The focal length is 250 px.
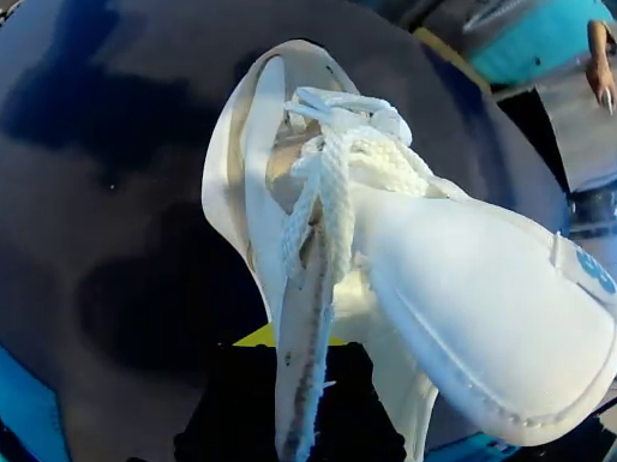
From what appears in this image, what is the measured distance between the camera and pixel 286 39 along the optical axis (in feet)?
0.77

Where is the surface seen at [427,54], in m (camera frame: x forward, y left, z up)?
(0.310, -0.204, 0.286)

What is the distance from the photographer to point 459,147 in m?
0.30

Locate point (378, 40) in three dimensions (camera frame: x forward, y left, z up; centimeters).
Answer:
(27.9, -10.7, 27.2)

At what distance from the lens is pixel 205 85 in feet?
0.67

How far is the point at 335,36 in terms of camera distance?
0.26m

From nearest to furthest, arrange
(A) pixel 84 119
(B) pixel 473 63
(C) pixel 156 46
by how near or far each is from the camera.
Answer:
(A) pixel 84 119
(C) pixel 156 46
(B) pixel 473 63

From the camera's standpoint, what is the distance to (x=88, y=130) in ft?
0.54

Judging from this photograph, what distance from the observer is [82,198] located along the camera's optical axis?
0.16 metres

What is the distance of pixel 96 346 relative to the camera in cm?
15.4

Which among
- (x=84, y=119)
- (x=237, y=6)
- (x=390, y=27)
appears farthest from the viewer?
(x=390, y=27)

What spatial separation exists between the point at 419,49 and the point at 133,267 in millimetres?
480

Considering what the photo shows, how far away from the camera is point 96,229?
166 millimetres

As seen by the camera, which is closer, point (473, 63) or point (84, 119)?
point (84, 119)

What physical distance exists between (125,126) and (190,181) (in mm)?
93

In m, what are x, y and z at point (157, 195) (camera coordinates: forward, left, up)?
(0.186, 0.127, 0.030)

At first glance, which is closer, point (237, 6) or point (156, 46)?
point (156, 46)

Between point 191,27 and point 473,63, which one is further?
point 473,63

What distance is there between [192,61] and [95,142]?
0.13 metres

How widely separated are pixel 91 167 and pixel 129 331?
15.5 cm

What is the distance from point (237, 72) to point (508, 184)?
17.50 inches

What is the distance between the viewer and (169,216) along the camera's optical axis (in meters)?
0.19

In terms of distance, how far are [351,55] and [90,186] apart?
1.064ft
